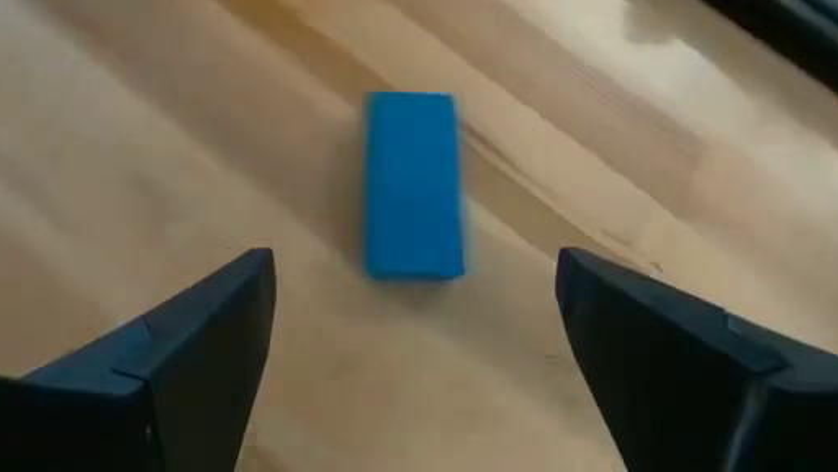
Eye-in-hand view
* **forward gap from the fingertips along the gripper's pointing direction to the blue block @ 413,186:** 60 mm
